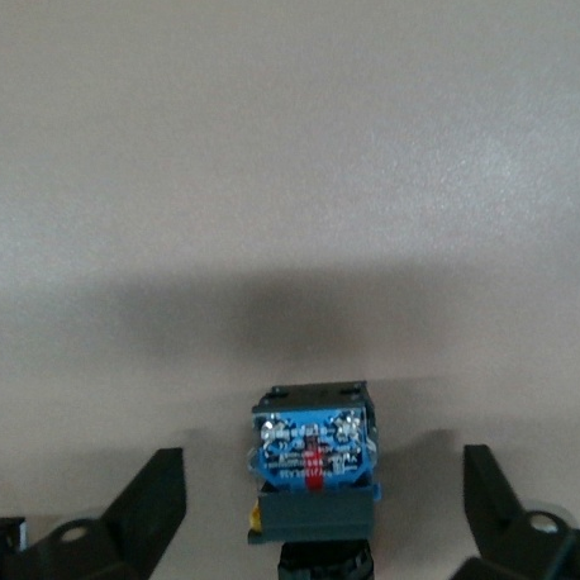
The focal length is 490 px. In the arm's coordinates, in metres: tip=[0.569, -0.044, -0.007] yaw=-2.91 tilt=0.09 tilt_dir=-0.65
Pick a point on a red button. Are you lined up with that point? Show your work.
Red button: pixel (314, 471)
Where the gripper would land: (323, 456)
Error right in the image ≈ 0.000 m
Error up in the image ≈ 0.006 m (measured in the arm's xy plane; from this camera angle, the point appears below the landing spot)
Image right, in the arm's axes = (cos(yaw), sin(yaw)) = (cos(-2.91), sin(-2.91)) = (-0.973, -0.230)
Image up, in the arm's axes = (-sin(yaw), cos(yaw)) = (0.230, -0.973)
Move = error right · image right + error up · image up = 0.000 · (-0.973, -0.230) + 0.006 · (0.230, -0.973) = (0.001, -0.006) m
New position = tip + move = (0.569, -0.044) + (0.001, -0.006) = (0.570, -0.050) m
Distance to move = √(0.001² + (-0.006)²) = 0.006 m
Lined up (within 0.02 m)? 0.006 < 0.02, so yes
